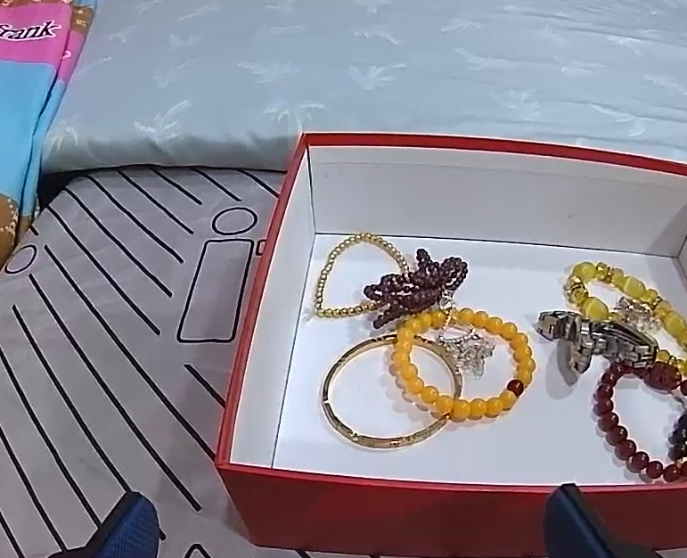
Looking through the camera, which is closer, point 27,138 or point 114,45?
point 27,138

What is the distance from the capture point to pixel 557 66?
1.344 ft

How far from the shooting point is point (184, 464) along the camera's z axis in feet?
0.680

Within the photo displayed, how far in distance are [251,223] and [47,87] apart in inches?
9.06

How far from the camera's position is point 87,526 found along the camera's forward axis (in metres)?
0.185

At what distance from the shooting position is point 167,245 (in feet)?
1.001

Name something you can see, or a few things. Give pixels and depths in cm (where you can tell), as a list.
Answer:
- light blue quilt (479, 46): 43.0 cm
- yellow bead bracelet (630, 306)
- orange bead bracelet (461, 362)
- gold bangle (373, 397)
- red box (524, 518): 14.3 cm
- metal watch band (591, 341)

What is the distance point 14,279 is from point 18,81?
0.618 ft

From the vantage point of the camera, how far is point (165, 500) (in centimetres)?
19.6

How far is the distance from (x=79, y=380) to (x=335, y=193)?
16.0 centimetres

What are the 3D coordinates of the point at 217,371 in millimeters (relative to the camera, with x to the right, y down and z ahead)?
(-57, 41, 241)

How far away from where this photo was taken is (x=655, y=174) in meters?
0.258

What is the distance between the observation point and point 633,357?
22.5 cm

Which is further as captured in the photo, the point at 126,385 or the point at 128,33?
the point at 128,33

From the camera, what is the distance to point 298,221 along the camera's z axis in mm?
259

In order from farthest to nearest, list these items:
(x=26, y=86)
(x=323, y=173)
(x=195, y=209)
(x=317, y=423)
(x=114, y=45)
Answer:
(x=114, y=45), (x=26, y=86), (x=195, y=209), (x=323, y=173), (x=317, y=423)

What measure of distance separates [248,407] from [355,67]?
0.992 ft

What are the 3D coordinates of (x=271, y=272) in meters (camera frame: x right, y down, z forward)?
(-0.027, -0.003, 0.205)
